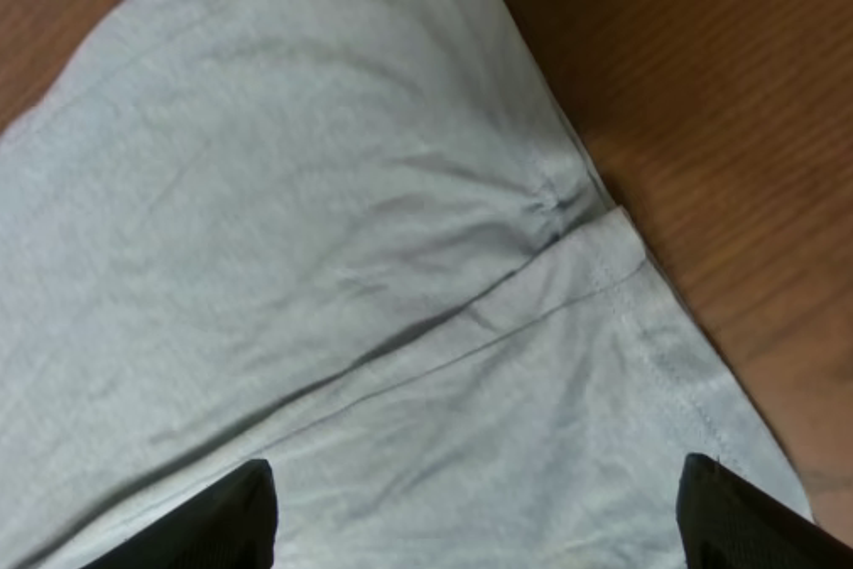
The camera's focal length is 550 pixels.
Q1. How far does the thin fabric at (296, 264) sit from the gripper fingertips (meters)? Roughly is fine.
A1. Roughly 0.16 m.

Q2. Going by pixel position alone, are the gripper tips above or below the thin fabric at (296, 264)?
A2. Below.

